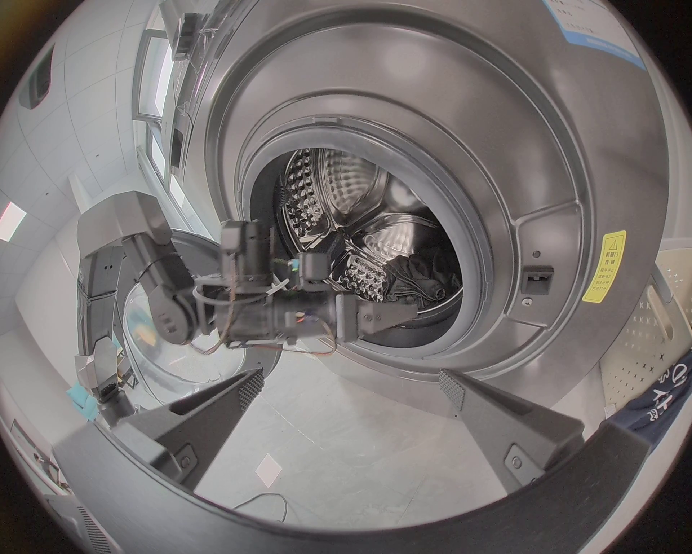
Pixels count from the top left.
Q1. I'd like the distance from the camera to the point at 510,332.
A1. 13.0 centimetres.

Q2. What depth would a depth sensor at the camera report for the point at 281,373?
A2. 74.0 centimetres.

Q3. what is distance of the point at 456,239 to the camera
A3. 11.0 centimetres.

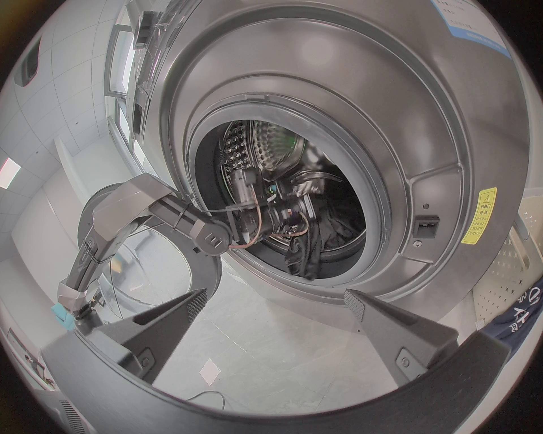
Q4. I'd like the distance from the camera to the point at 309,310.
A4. 38.4 centimetres.

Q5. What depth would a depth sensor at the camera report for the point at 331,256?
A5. 27.3 centimetres.

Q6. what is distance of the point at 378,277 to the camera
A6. 15.6 centimetres.

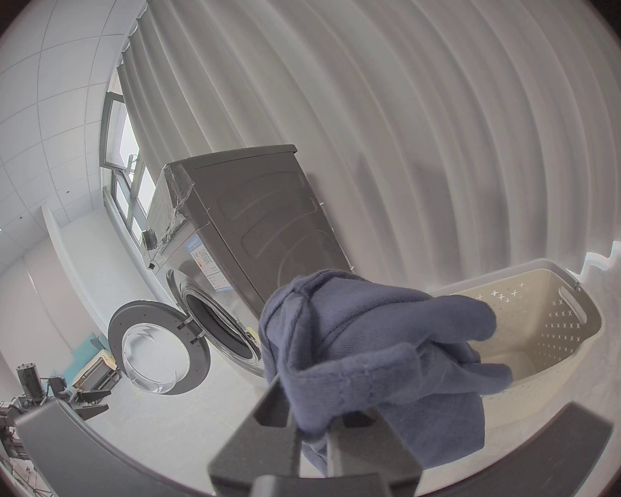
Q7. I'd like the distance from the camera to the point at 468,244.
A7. 55.2 centimetres.

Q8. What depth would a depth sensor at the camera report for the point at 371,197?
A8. 67.4 centimetres.

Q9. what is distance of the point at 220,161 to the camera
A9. 32.2 centimetres.

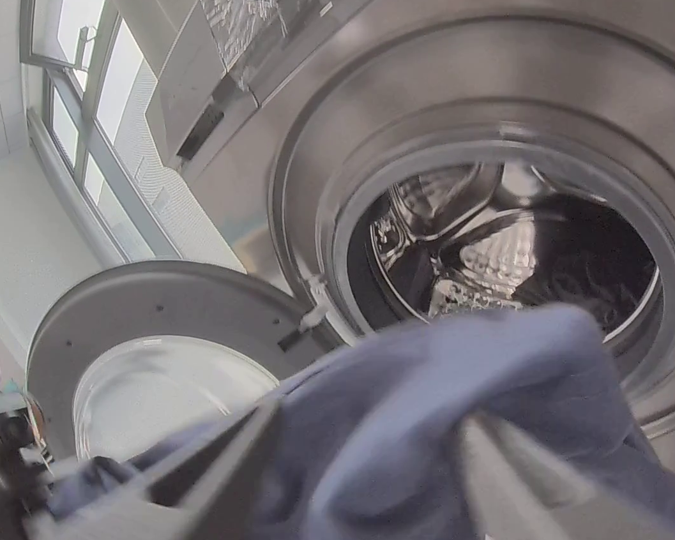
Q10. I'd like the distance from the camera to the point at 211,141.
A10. 31.8 centimetres.

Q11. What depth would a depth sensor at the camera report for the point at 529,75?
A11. 14.5 centimetres.

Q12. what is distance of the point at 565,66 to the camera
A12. 13.1 centimetres.

